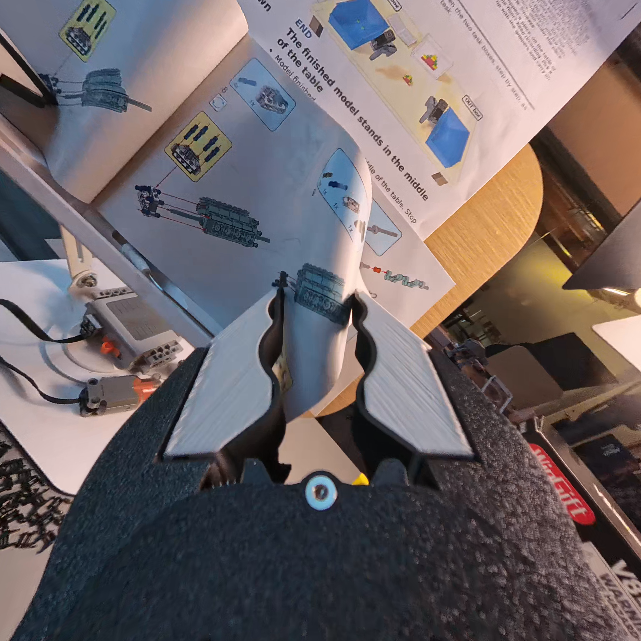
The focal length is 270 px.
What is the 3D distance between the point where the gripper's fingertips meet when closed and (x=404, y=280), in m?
0.05

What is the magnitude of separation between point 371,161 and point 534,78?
118mm

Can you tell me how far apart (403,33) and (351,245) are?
0.13m

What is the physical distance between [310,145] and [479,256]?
0.12 metres

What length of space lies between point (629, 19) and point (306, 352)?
31.7 centimetres

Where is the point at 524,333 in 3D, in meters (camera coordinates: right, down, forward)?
(2.478, 0.152, 3.259)

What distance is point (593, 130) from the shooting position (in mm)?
2422

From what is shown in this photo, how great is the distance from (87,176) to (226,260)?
8.1 cm

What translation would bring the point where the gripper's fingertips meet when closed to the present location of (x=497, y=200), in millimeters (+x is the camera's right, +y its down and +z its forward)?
(110, -60, 14)

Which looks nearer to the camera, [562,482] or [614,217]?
[562,482]

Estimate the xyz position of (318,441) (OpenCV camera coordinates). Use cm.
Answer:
(-0.2, 17.9, 39.8)

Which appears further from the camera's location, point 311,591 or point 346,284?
point 346,284

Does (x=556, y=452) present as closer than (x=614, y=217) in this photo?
Yes

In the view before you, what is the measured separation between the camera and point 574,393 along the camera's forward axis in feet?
4.39

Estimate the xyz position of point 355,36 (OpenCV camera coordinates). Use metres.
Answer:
(0.019, -0.156, 0.148)

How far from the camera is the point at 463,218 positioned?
166 millimetres

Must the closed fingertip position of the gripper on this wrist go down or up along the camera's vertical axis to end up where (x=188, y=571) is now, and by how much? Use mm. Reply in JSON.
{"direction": "down", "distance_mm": 54}

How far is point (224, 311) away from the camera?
152 millimetres

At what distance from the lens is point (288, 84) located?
144 mm

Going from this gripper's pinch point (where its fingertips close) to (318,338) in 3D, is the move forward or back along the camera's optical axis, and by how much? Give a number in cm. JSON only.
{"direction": "back", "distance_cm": 2.6}

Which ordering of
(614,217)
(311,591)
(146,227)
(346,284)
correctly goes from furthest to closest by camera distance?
1. (614,217)
2. (146,227)
3. (346,284)
4. (311,591)

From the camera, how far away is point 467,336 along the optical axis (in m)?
3.56

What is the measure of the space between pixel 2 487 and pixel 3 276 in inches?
7.18

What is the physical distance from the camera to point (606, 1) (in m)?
0.18

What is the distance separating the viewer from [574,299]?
9.939 ft

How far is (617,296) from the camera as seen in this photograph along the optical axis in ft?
1.07

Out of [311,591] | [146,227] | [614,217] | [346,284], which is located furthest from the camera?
[614,217]
